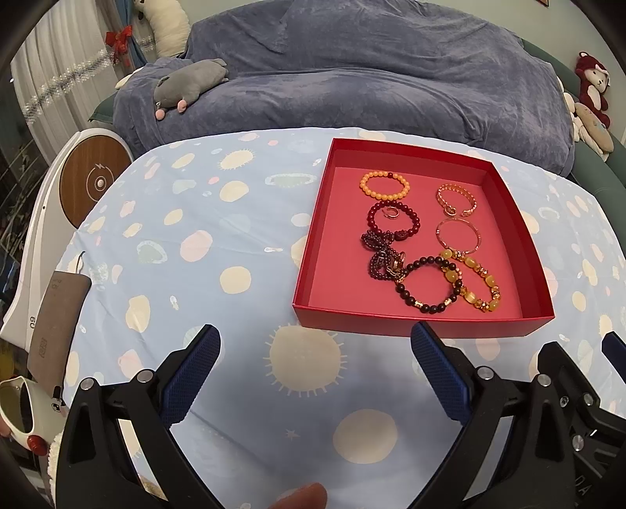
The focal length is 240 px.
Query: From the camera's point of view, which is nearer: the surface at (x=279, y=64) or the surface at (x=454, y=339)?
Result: The surface at (x=454, y=339)
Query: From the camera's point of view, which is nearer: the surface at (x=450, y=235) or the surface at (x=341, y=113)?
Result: The surface at (x=450, y=235)
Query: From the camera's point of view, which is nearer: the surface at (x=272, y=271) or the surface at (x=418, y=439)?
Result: The surface at (x=418, y=439)
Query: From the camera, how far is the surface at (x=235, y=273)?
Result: 243mm
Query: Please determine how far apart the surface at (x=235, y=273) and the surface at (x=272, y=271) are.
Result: 40mm
